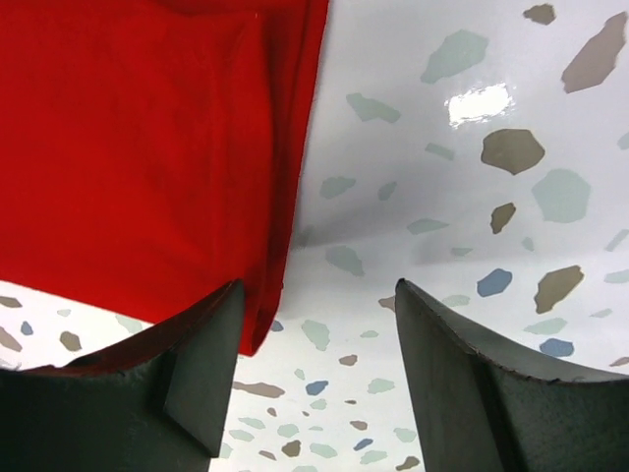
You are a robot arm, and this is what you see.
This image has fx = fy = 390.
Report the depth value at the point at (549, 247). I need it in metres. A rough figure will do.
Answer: around 0.15 m
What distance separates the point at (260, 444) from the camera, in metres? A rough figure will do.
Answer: around 0.25 m
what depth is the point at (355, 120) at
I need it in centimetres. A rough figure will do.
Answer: around 13 cm
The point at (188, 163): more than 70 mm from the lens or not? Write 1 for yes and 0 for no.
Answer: 1
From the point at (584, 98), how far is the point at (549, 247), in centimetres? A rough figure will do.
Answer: around 6 cm
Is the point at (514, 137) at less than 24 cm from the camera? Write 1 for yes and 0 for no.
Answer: 1
